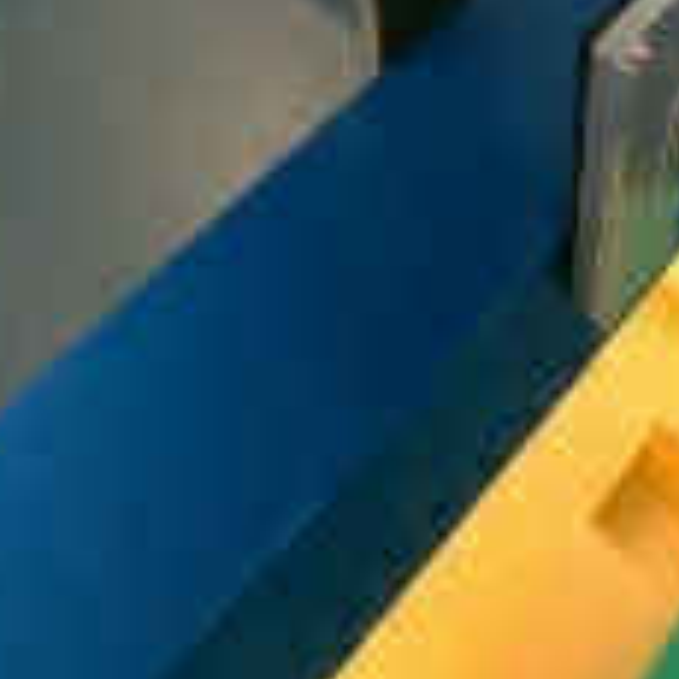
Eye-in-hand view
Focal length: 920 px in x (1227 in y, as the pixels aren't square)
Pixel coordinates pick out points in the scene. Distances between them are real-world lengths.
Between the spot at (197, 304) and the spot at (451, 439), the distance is 3.7 cm.
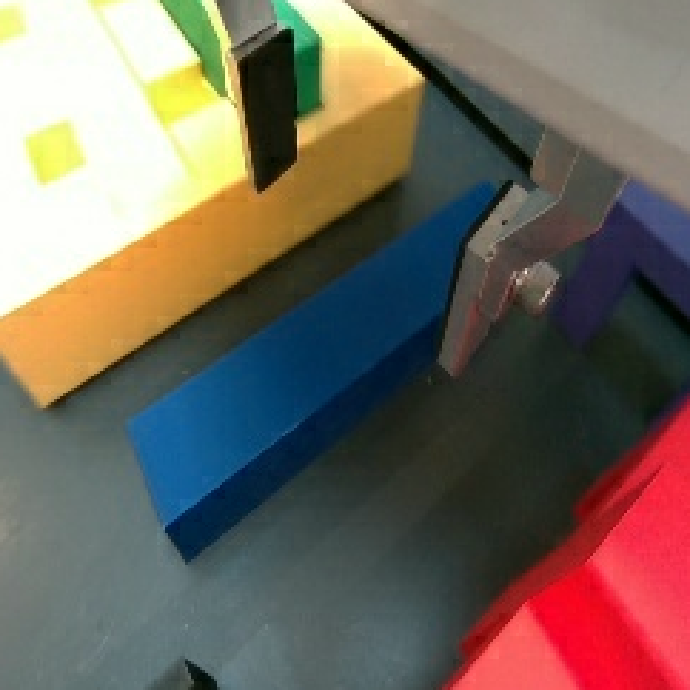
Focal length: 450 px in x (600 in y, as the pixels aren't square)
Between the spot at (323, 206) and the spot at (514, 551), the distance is 16.4 cm.
